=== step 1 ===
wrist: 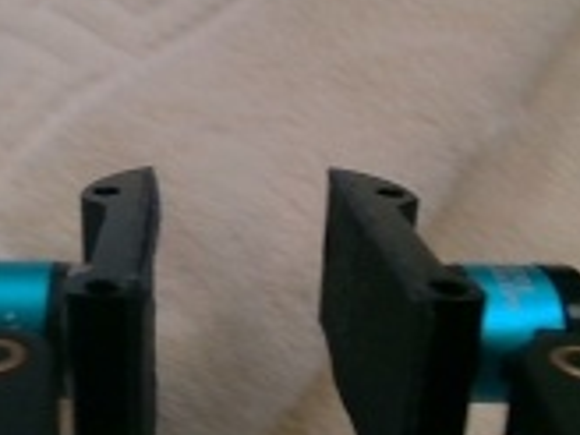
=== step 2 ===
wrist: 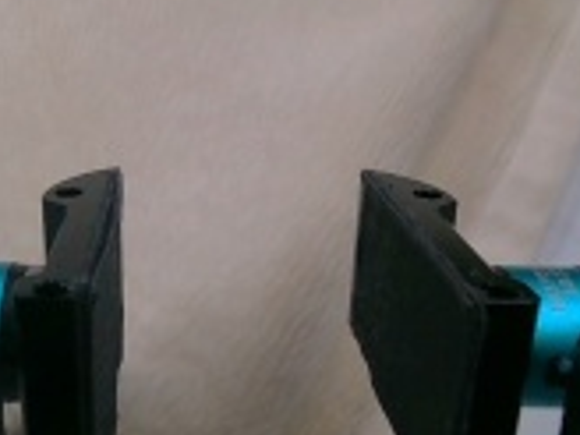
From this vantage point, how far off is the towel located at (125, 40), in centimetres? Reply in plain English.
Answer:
The depth is 18.9 cm.
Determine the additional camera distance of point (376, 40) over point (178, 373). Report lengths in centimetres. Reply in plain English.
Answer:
Just about 8.1 cm.
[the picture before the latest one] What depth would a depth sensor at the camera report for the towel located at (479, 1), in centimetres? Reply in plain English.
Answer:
Around 21.0 cm.
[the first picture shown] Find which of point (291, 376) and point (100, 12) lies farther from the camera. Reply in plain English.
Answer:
Probably point (100, 12).
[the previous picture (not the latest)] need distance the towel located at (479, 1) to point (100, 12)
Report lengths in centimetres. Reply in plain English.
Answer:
Around 9.9 cm, point to point.
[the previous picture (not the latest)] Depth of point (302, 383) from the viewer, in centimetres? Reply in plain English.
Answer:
I'd estimate 13.4 cm.
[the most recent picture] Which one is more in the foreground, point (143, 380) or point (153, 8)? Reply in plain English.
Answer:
Point (143, 380) sits closer.
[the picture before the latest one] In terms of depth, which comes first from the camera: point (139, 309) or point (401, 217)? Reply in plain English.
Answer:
Point (139, 309).
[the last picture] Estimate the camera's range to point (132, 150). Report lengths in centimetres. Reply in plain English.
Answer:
16.8 cm.
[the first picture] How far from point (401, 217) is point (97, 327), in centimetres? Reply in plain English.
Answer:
Somewhere around 4.0 cm.
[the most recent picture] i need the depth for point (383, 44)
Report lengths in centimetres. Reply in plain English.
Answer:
Roughly 20.6 cm from the viewpoint.
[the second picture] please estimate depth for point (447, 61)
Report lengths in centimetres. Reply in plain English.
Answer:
20.9 cm.
